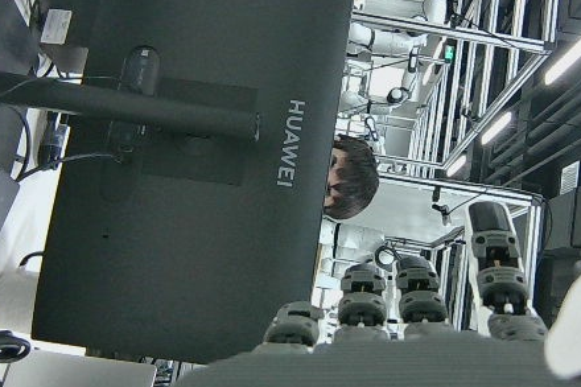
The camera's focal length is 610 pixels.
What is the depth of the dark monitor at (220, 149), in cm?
74.2
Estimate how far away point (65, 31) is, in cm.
79.0
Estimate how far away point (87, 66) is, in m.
0.753
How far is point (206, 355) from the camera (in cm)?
69.0
